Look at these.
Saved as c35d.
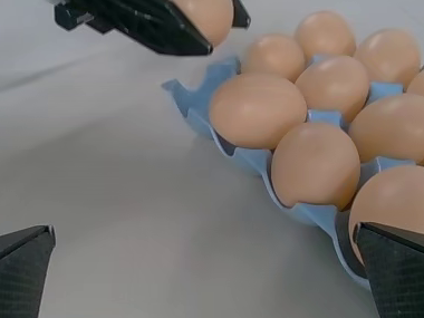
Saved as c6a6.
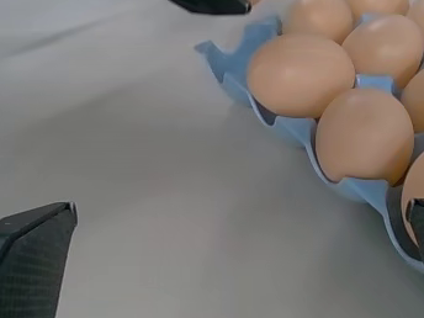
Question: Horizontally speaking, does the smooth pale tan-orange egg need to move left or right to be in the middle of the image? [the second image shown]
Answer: left

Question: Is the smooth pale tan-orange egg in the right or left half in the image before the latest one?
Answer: right

